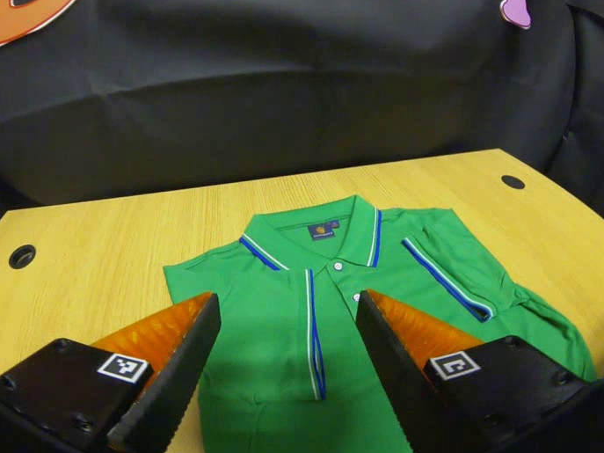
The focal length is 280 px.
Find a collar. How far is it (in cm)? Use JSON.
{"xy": [272, 246], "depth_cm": 28.4}
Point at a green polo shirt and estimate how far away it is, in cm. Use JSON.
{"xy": [304, 277], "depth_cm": 25.0}
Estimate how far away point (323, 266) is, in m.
0.262
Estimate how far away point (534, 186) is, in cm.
39.0
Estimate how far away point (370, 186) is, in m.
0.396
